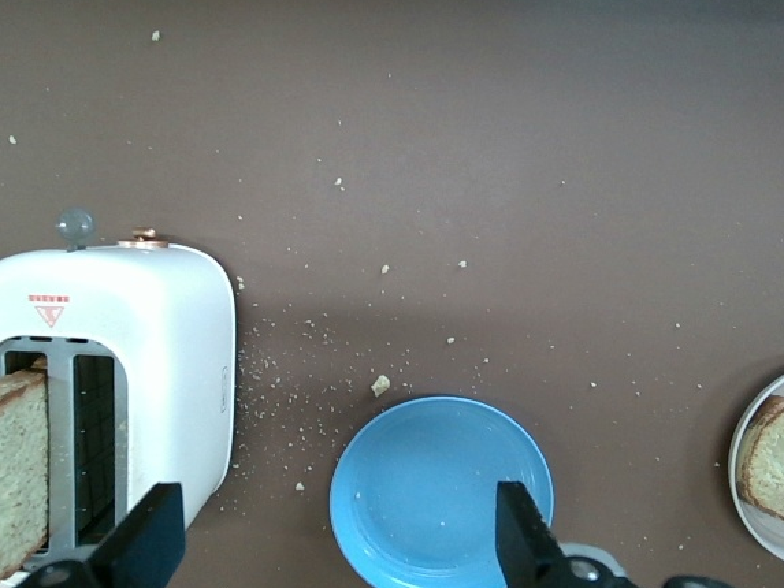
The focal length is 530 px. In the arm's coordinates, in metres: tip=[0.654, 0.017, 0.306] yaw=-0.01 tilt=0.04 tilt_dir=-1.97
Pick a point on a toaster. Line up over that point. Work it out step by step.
Toaster: at (129, 320)
Spot straight below the gripper: (369, 320)
Error right in the picture ~ -0.137 m
Error up in the picture ~ 0.030 m
Picture right, in the arm's axes = (cos(yaw), sin(yaw)) = (cos(-0.01), sin(-0.01)) = (1.000, -0.010)
Picture up, in the arm's axes = (-sin(yaw), cos(yaw)) = (0.010, 1.000)
Move = error right * picture right + error up * picture up = -0.137 * (1.000, -0.010) + 0.030 * (0.010, 1.000) = (-0.137, 0.031) m
Goal = tip + move = (0.654, 0.017) + (-0.137, 0.031) = (0.517, 0.048) m
Distance to move = sqrt((-0.137)**2 + 0.031**2) = 0.140 m
Lined up before moving (within 0.02 m)? 0.140 >= 0.02, so no
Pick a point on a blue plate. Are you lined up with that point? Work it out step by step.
Blue plate: at (417, 475)
Spot straight below the gripper: (369, 320)
Error right in the picture ~ 0.041 m
Error up in the picture ~ -0.143 m
Picture right, in the arm's axes = (cos(yaw), sin(yaw)) = (cos(-0.01), sin(-0.01)) = (1.000, -0.010)
Picture up, in the arm's axes = (-sin(yaw), cos(yaw)) = (0.010, 1.000)
Move = error right * picture right + error up * picture up = 0.041 * (1.000, -0.010) + (-0.143) * (0.010, 1.000) = (0.040, -0.143) m
Goal = tip + move = (0.654, 0.017) + (0.040, -0.143) = (0.694, -0.126) m
Distance to move = sqrt(0.040**2 + (-0.143)**2) = 0.148 m
Lined up (within 0.02 m)? 0.148 >= 0.02, so no
